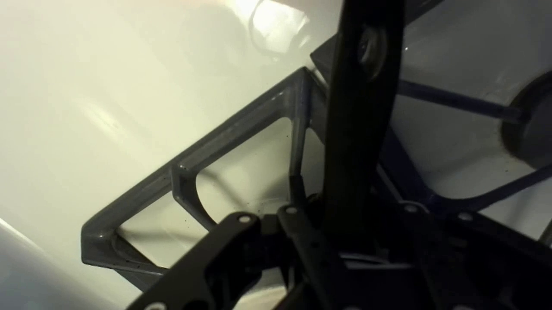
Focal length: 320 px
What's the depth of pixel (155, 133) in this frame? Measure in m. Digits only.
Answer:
0.217
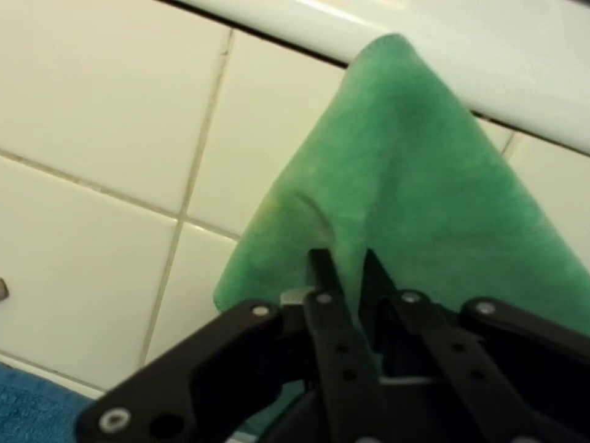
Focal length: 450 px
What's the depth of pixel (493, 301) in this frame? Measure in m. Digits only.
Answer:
0.127
